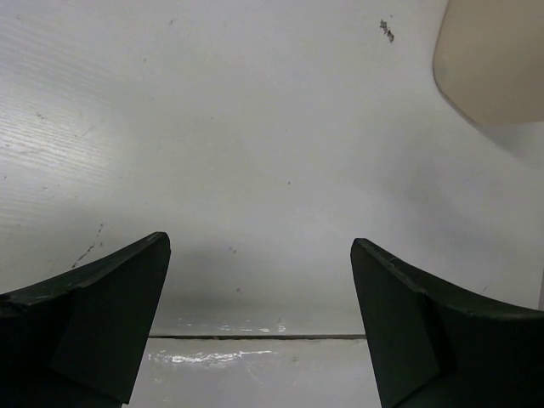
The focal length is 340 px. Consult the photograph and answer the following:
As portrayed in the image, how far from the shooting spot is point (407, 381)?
8.8 centimetres

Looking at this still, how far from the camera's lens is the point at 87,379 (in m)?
0.087

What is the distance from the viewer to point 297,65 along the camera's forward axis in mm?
352

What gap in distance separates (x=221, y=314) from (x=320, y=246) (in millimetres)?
132

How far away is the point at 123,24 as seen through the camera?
0.266 meters

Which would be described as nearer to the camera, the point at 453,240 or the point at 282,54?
the point at 282,54

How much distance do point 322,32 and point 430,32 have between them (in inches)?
7.83

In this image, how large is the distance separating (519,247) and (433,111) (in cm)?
35.0

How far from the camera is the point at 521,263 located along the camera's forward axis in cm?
62.6

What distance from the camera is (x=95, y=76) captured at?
25.8 centimetres

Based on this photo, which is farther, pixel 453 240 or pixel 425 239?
pixel 453 240

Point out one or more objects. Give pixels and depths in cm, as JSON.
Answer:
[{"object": "bin", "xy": [493, 60], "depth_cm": 39.9}]

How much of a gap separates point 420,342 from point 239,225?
0.253 metres

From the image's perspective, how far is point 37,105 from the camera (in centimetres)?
24.0

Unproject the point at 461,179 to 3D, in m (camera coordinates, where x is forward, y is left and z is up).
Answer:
(0.515, -0.295, 0.043)

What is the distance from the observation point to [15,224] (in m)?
0.236

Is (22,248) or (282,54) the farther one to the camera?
(282,54)

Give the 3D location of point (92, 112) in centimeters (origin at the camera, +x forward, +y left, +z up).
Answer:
(25.8, 14.0, 7.4)
